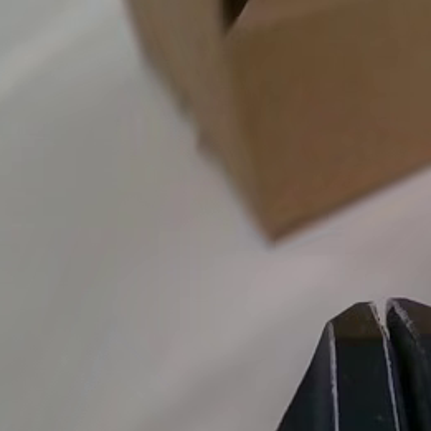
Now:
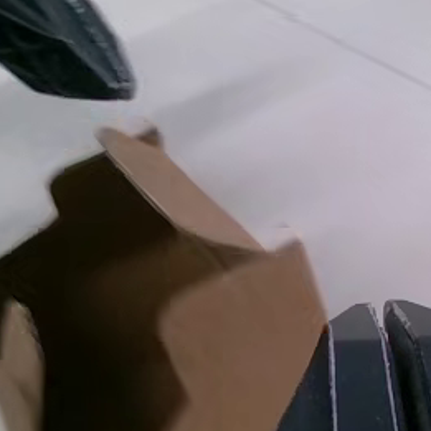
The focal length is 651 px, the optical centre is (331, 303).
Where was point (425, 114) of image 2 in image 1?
out of view
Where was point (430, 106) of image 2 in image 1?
out of view
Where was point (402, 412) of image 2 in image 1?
on the gripper
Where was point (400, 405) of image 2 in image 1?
on the gripper
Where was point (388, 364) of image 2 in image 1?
on the gripper
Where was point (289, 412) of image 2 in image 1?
on the gripper
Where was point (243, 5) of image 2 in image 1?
out of view
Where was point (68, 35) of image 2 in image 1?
out of view
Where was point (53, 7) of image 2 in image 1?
out of view
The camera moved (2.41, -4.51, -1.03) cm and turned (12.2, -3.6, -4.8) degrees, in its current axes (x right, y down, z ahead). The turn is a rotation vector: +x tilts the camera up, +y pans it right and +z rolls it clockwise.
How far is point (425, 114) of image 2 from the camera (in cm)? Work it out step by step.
In image 1: out of view, so can't triangulate
Depth: about 33.0 cm
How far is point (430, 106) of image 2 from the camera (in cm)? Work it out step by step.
In image 1: out of view, so can't triangulate
Depth: about 33.5 cm
